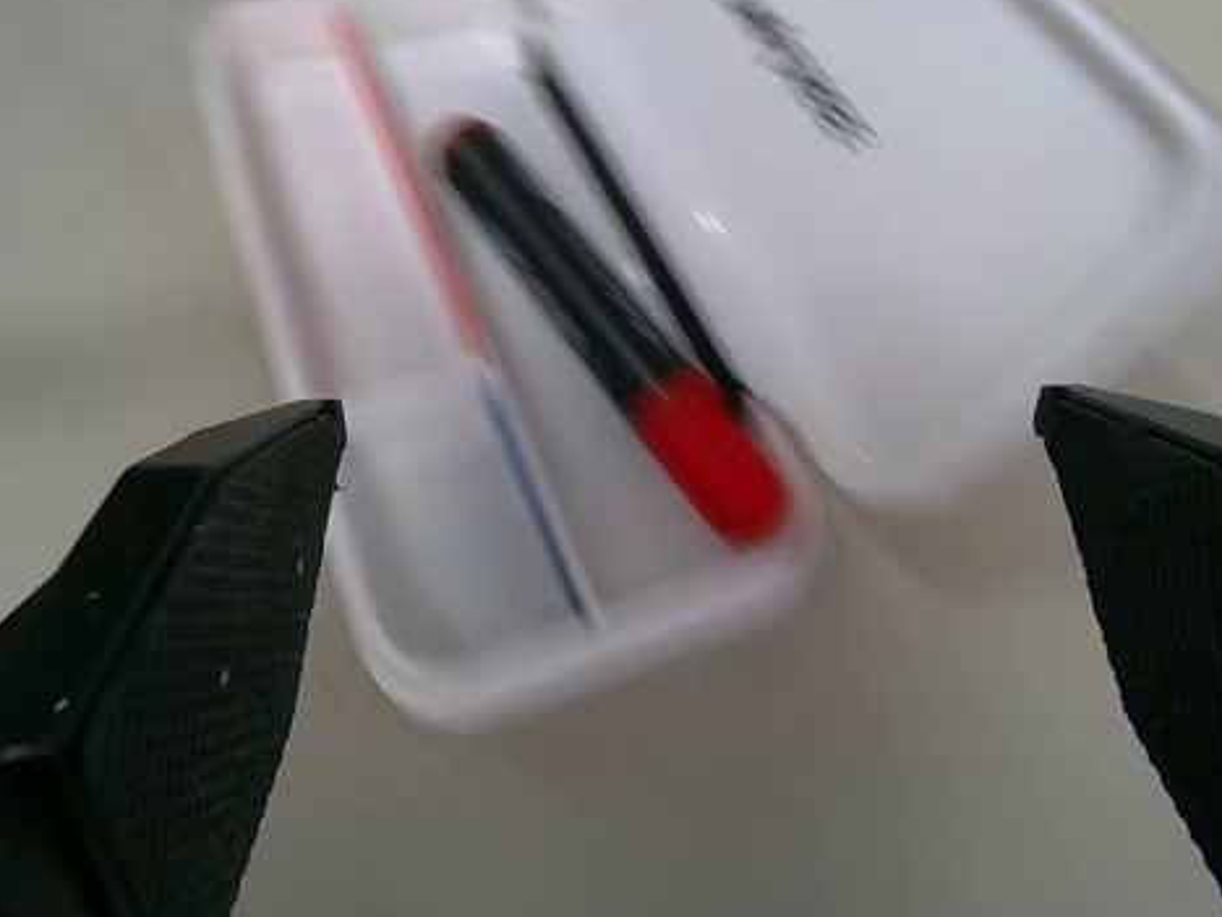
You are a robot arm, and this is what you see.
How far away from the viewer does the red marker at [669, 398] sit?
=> 20cm.
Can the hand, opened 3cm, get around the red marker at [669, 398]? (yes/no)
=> Yes.
